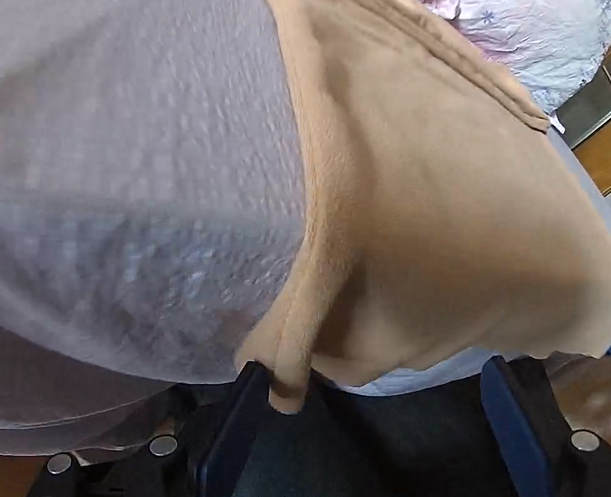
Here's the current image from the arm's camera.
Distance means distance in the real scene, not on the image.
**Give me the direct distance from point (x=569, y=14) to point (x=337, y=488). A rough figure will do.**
Straight-line distance, point (x=569, y=14) to point (x=337, y=488): 801 millimetres.

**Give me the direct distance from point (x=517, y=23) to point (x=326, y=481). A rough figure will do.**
Straight-line distance, point (x=517, y=23) to point (x=326, y=481): 711 millimetres.

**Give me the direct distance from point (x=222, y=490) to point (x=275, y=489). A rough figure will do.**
Straight-line distance, point (x=222, y=490) to point (x=275, y=489): 243 millimetres.

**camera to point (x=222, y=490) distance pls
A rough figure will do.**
From the lens, point (x=222, y=490) is about 75 millimetres away.

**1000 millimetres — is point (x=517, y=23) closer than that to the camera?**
yes

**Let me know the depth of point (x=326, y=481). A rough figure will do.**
The picture puts point (x=326, y=481) at a depth of 276 millimetres.

